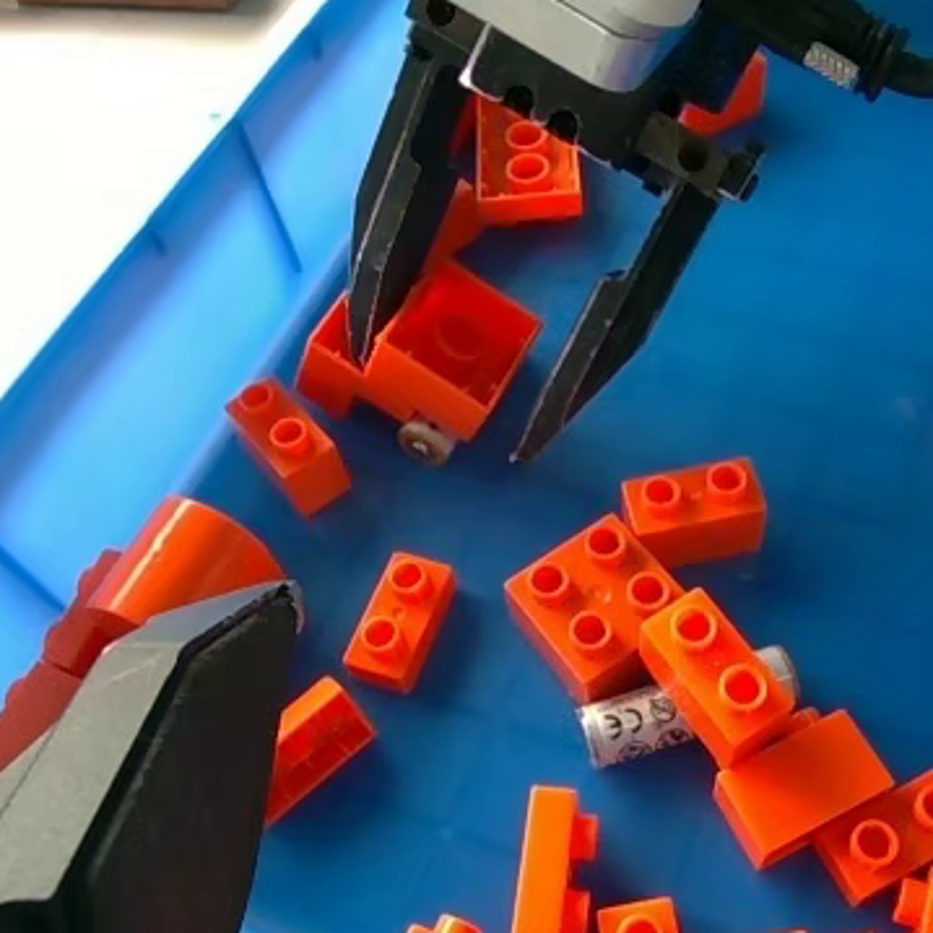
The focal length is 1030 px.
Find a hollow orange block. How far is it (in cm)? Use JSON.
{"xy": [411, 601], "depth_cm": 22.0}
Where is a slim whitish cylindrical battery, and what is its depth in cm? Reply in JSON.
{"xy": [643, 721], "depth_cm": 20.1}
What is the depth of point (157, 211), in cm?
22.2
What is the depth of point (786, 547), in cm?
23.4
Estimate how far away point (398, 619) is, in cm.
21.9
